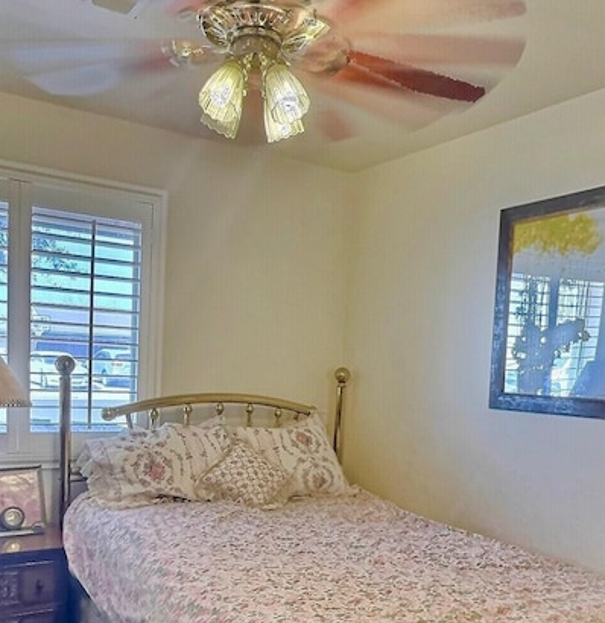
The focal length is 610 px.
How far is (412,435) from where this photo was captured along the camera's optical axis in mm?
3106

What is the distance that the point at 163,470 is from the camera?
2.65 m

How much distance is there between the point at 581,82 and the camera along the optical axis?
227cm

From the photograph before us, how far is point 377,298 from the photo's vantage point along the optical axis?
3420mm

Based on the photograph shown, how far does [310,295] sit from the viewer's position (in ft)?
11.6

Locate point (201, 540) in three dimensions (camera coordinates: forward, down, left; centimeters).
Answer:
(215, 80, 35)

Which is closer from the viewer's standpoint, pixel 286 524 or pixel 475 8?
pixel 475 8

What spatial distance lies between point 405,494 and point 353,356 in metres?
0.83

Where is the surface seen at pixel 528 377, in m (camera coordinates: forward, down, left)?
(2.53, 0.27, -0.92)

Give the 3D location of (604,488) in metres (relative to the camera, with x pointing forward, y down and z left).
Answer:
(2.23, 0.64, -1.09)

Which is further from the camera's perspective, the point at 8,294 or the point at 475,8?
the point at 8,294

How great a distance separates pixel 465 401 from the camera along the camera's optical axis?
2.83 metres

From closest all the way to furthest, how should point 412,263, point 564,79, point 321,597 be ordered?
1. point 321,597
2. point 564,79
3. point 412,263

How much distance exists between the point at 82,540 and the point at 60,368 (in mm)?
744

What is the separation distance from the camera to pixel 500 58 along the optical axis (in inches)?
81.9

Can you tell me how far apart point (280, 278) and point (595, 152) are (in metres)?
1.69

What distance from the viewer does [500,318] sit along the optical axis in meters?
2.66

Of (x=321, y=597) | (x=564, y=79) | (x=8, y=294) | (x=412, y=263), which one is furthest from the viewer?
(x=412, y=263)

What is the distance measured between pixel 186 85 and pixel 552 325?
176cm

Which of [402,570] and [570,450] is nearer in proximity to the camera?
[402,570]

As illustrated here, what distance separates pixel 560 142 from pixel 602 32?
0.59 metres

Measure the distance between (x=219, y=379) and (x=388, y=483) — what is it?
104 centimetres

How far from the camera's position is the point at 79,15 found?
1.91 metres
